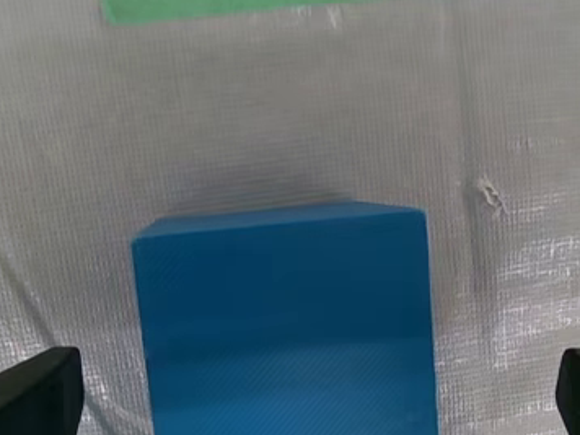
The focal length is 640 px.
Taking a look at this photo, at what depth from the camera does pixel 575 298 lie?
133 mm

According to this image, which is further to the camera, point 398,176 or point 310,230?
point 398,176

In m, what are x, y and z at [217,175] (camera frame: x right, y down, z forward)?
(-0.014, -0.008, 0.122)

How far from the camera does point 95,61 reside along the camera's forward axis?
0.386 feet

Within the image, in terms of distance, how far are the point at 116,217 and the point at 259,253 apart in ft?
0.137

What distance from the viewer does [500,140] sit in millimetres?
129

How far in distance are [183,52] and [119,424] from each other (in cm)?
7.3

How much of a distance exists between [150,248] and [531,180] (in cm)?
8.0

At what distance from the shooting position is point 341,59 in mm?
124

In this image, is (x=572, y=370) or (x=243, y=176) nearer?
(x=572, y=370)

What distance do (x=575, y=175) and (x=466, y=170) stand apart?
0.075 feet

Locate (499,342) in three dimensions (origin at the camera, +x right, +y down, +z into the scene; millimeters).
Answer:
(43, 26, 132)

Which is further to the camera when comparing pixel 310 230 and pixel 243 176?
pixel 243 176

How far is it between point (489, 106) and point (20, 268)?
0.096 m

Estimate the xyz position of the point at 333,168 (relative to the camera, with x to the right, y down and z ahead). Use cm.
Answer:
(0.8, -0.9, 12.5)

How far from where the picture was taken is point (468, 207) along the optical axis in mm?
129

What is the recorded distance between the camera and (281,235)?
0.091m

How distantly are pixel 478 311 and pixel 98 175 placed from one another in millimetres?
80

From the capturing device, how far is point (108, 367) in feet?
0.400

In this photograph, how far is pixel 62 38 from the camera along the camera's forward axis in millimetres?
117

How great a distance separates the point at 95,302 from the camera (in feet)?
0.395
